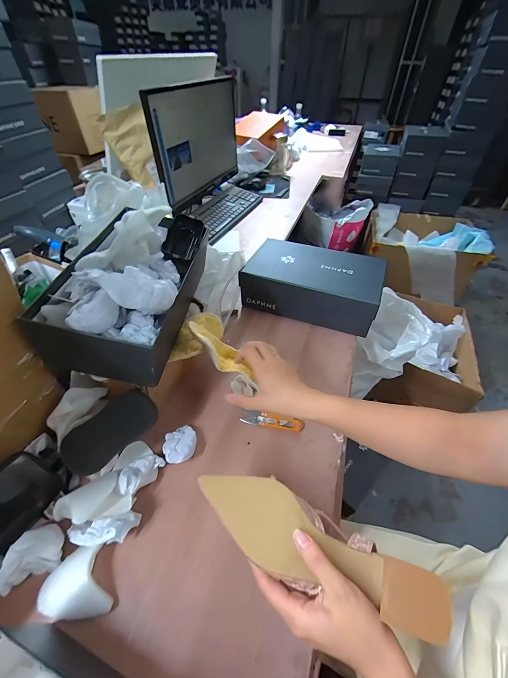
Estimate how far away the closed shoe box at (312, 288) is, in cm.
66.2
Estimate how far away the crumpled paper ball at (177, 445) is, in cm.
42.9
